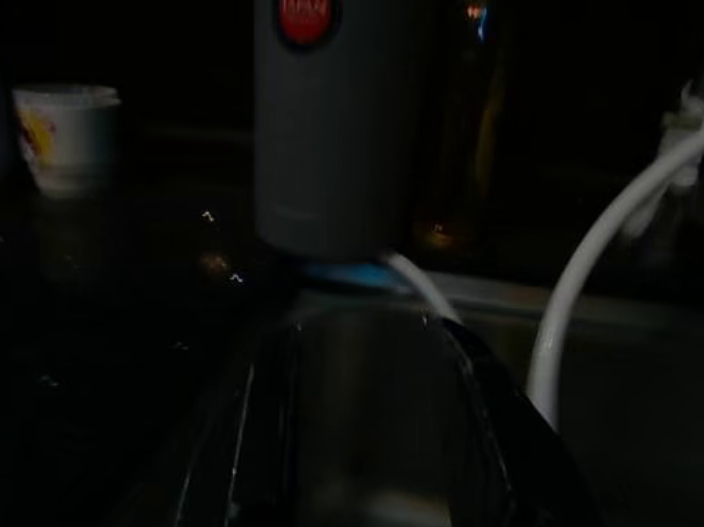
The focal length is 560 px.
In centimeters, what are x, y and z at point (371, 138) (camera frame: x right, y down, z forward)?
(1.2, -8.1, 35.7)

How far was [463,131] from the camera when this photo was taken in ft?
1.29

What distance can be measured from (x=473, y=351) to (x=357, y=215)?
0.29m

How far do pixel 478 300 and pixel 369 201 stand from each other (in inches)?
4.27

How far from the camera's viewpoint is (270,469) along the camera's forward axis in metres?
0.07

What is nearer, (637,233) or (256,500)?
(256,500)

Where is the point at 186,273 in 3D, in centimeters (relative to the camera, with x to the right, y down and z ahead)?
(-10.5, 0.6, 34.8)

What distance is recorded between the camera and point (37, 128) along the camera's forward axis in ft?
1.46

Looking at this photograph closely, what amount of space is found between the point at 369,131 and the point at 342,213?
5.8 cm

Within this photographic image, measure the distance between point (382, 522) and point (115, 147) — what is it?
38.9 centimetres

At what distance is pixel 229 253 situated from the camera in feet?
1.26

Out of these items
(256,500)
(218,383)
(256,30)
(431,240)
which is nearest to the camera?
(256,500)

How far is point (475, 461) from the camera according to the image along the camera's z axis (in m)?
0.08

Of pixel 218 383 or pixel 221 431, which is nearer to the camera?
pixel 221 431

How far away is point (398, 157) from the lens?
0.38 meters

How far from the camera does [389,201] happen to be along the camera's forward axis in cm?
39.0

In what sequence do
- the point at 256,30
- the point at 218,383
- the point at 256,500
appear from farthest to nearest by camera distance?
the point at 256,30
the point at 218,383
the point at 256,500

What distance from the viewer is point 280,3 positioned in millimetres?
328

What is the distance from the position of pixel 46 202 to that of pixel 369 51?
0.985 ft

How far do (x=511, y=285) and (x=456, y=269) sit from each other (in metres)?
0.04

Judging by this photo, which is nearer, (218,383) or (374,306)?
(218,383)

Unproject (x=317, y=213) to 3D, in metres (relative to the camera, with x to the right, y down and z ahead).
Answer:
(-0.024, -0.034, 0.375)

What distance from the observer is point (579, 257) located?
28.4 centimetres
